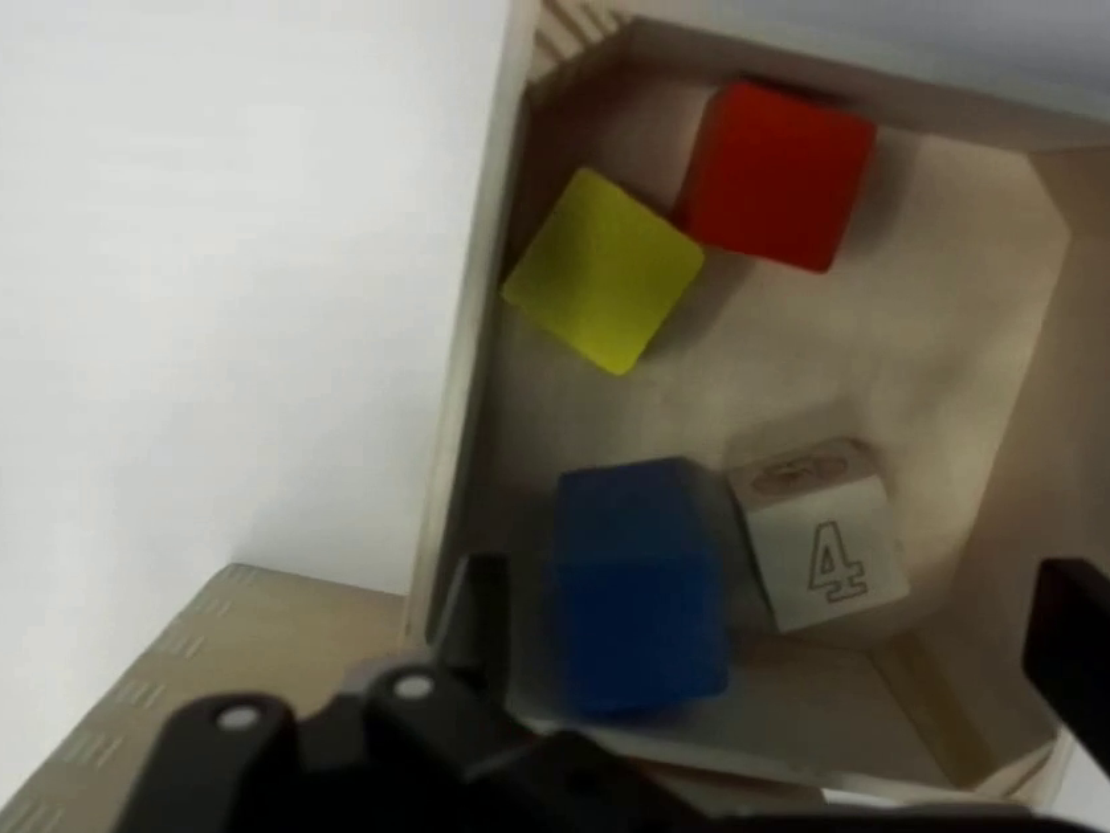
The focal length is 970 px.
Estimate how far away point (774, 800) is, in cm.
19.3
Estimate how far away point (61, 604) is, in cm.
24.3
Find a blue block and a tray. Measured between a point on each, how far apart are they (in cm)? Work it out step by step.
Blue block: pixel (643, 596), depth ≈ 18.2 cm
Tray: pixel (1104, 384), depth ≈ 19.6 cm
Difference in the image plane ≈ 10.3 cm
Depth difference = 19.6 - 18.2 = 1.4 cm
Total distance = √(difference in the image plane² + depth difference²) = √(10.3² + 1.4²) = 10.4 cm
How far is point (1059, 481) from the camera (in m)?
0.206
